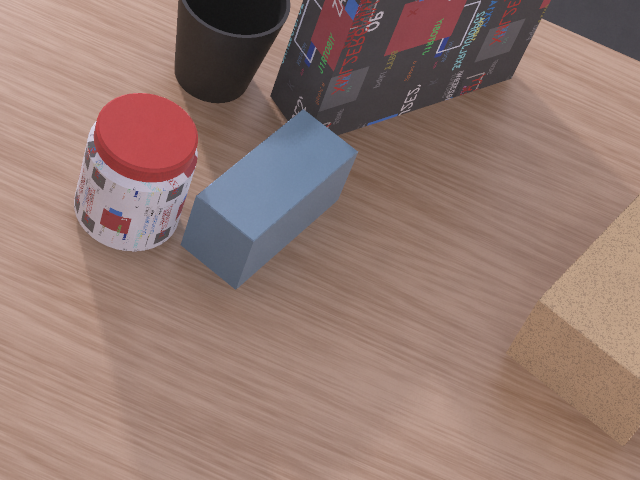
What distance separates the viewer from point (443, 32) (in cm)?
133.6

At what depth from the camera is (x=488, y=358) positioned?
50.41 inches

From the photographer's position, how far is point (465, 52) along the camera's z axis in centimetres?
138.1

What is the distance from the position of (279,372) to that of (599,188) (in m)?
0.345

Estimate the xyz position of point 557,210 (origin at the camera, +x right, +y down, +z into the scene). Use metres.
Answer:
(0.190, -0.024, 1.387)

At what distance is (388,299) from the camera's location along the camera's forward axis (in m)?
1.290

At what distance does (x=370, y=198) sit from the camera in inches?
52.94

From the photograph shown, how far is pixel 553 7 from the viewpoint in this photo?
2.496m

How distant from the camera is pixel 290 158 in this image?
1268 mm

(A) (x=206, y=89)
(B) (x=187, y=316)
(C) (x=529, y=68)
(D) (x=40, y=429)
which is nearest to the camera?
(D) (x=40, y=429)

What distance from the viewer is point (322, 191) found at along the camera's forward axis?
1.279 metres

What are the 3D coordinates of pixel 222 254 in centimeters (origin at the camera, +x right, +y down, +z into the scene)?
(-7.0, 1.0, 124.5)

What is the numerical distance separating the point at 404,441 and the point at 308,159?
0.218 m

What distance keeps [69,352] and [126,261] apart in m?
0.091

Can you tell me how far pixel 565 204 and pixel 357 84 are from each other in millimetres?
202

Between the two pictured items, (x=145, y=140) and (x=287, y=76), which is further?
(x=287, y=76)

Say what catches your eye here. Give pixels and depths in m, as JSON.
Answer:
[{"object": "jar", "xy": [136, 172], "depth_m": 1.184}]

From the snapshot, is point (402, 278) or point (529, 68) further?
point (529, 68)
